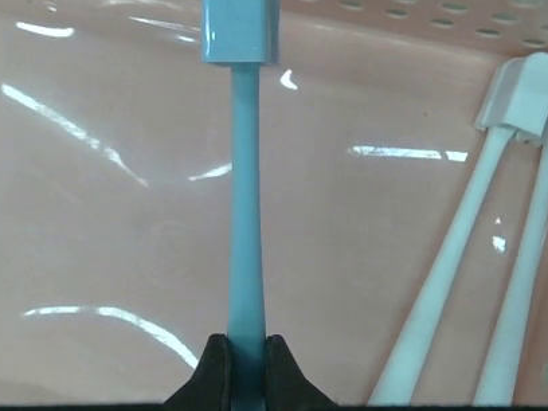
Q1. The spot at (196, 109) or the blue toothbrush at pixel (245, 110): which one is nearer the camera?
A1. The blue toothbrush at pixel (245, 110)

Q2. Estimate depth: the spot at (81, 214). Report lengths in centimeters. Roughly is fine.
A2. 22cm

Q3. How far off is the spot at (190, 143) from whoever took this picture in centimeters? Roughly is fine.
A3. 22cm

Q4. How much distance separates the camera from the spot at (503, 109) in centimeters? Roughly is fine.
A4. 19cm

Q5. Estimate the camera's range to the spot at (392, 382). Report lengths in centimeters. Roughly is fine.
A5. 21cm

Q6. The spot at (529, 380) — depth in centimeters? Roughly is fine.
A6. 20cm

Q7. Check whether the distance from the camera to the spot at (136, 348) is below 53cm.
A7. Yes

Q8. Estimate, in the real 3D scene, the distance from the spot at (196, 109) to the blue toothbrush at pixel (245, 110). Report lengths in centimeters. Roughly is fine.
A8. 9cm

